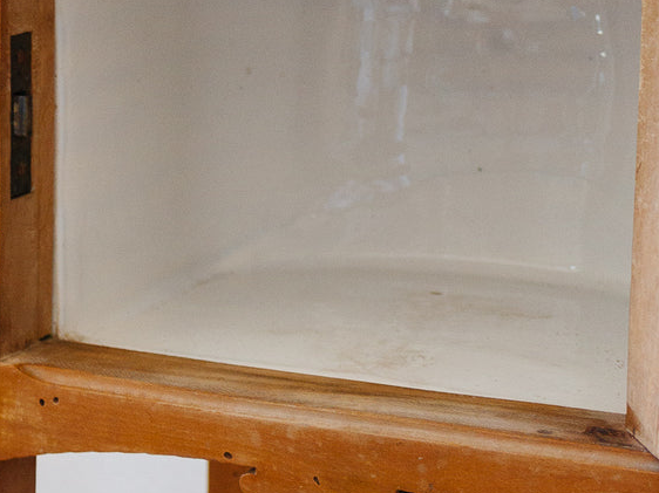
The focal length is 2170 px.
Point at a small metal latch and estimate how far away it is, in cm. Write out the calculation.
Position in the image: (21, 114)
Opposite edges: (21, 34), (21, 196)
Apparent size = 196 − 34 = 162 px
Real size ≈ 7.2 cm
Distance = focal length × real size ÷ apparent size = 2170 × 7.2 ÷ 162 = 96.4 cm
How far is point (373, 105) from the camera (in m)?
1.167
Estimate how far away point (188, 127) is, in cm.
112.0
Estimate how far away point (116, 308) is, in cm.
103.2
